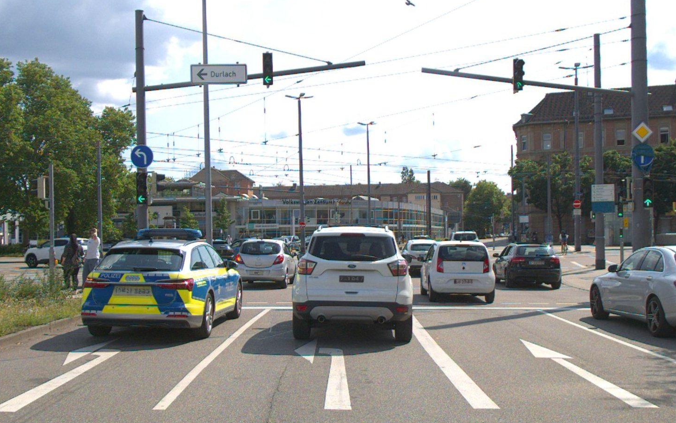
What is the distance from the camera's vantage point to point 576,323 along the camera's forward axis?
46.5 ft

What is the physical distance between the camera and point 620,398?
7405 millimetres

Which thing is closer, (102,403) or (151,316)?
(102,403)

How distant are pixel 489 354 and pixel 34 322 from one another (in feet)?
23.1

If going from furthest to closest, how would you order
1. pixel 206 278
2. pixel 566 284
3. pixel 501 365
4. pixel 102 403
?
pixel 566 284 > pixel 206 278 > pixel 501 365 > pixel 102 403

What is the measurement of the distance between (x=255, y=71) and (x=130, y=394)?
13956 millimetres

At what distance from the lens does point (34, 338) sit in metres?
11.1

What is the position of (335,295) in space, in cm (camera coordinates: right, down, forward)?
(-4, 111, 1047)

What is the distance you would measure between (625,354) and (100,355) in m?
7.06

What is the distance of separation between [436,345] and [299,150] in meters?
58.6

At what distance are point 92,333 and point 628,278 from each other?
9.41 m

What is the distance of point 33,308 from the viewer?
13006 mm

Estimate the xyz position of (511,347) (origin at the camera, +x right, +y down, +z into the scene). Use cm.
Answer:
(250, 187, 1091)

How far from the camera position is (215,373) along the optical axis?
8398 mm

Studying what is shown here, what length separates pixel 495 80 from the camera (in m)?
21.1

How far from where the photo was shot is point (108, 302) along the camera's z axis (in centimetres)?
1030

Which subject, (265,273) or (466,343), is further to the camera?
(265,273)

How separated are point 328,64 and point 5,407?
50.2 ft

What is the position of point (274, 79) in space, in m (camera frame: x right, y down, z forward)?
(-1.70, -3.39, 20.28)

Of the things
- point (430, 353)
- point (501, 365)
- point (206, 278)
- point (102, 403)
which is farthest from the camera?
point (206, 278)

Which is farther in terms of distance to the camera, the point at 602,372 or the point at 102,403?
the point at 602,372

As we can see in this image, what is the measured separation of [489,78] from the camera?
21.2m

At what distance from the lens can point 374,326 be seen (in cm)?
1109
